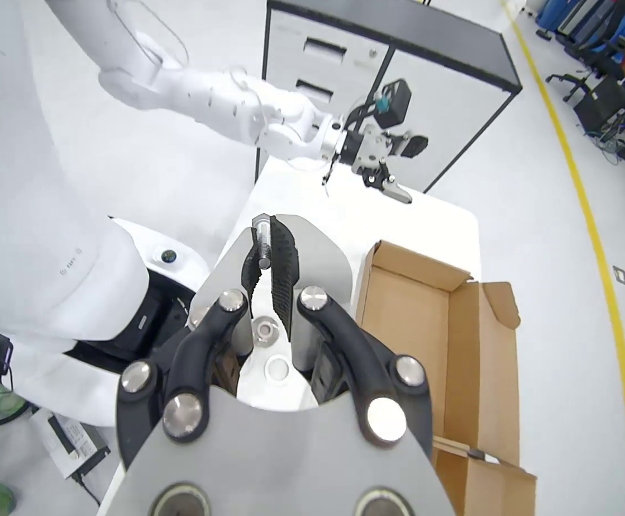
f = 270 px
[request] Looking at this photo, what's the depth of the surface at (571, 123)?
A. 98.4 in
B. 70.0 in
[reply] A
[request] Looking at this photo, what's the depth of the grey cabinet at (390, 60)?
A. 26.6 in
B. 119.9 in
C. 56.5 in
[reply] A
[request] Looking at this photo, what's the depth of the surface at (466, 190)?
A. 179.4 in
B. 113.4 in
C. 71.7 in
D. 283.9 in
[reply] C
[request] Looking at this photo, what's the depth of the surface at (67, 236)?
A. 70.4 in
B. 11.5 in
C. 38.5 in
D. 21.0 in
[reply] B
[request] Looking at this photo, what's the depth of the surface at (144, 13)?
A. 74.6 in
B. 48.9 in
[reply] A
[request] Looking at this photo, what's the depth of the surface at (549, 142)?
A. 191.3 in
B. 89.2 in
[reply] B
